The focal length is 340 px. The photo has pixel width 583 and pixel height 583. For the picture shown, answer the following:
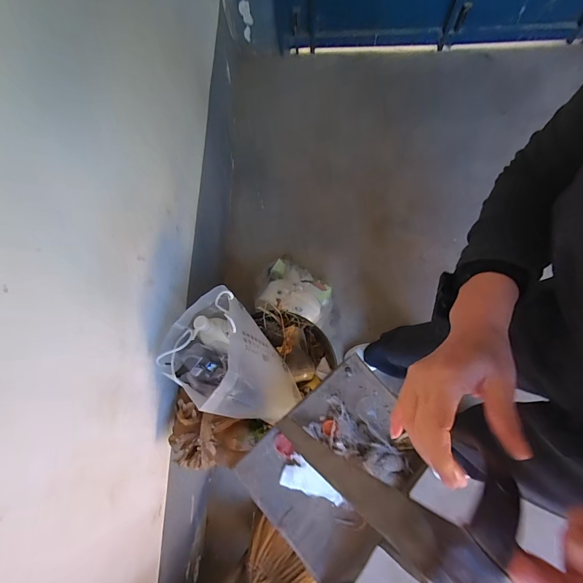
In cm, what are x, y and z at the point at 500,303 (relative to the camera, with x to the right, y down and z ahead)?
(18.3, 1.1, 30.1)

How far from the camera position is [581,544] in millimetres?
172

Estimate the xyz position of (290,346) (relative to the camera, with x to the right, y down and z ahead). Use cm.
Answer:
(-0.2, 13.3, 82.9)

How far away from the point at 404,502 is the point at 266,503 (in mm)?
508

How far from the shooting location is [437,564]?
0.159 metres

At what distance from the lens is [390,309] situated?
128.5cm

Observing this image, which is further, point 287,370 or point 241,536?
point 241,536

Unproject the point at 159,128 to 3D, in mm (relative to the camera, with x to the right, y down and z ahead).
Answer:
(-794, -983, 2068)

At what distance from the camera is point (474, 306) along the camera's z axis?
308mm

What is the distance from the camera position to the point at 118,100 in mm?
1649

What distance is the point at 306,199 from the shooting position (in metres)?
1.507

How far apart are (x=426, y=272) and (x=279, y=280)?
57.3cm

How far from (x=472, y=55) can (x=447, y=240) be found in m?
0.930

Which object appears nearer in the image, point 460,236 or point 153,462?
point 153,462

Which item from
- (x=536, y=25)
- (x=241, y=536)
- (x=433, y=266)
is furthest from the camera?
(x=536, y=25)

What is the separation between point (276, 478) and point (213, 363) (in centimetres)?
24.6

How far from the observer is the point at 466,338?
28.6 cm

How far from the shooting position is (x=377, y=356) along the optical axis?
3.585 ft

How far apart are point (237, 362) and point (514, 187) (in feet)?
1.600

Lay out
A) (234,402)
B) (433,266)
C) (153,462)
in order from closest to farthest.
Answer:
(234,402) → (153,462) → (433,266)

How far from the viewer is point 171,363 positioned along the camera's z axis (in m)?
0.680

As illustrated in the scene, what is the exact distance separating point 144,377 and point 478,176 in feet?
5.644

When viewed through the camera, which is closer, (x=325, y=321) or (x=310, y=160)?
(x=325, y=321)
